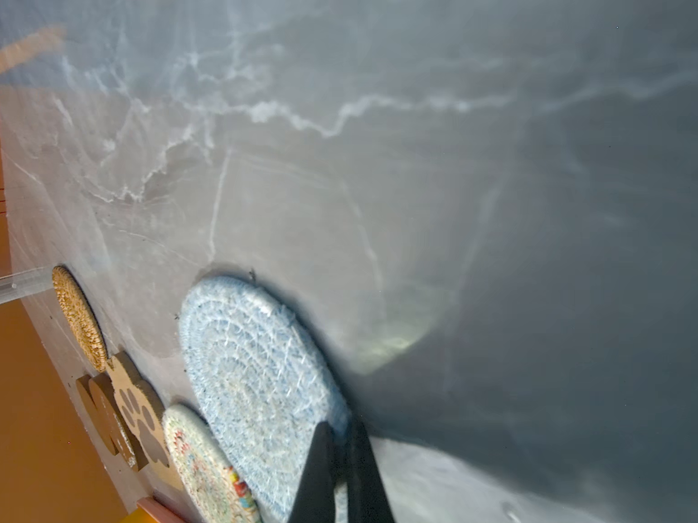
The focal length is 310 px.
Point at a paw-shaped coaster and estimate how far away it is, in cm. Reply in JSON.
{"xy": [138, 402], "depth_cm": 24.7}
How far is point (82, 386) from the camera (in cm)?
39.1
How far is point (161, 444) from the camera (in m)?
0.24
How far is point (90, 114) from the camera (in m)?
0.15
